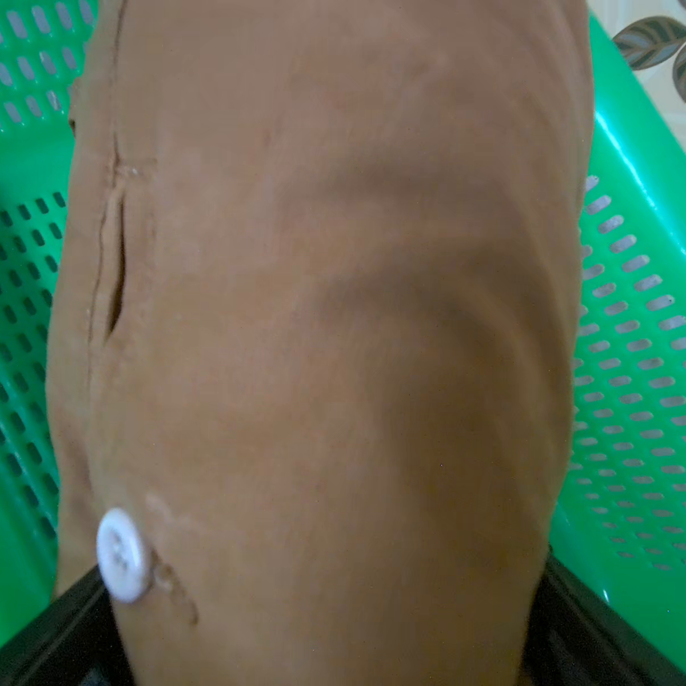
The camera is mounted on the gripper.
What tool-frame translation puts the tip on the pale button at pixel (121, 546)?
(1) right: 1.2in / down: 1.3in / back: 0.9in (2) left: 1.2in / up: 1.3in / back: 0.9in (3) left: 1.2in / down: 1.3in / back: 0.9in (4) right: 1.2in / up: 1.3in / back: 0.9in
-> 2
What tool-frame translation puts the tip on the cloth at pixel (319, 294)?
(1) left: 0.0in / down: 2.7in / back: 0.4in (2) left: 0.0in / up: 2.7in / back: 0.4in
-> 2
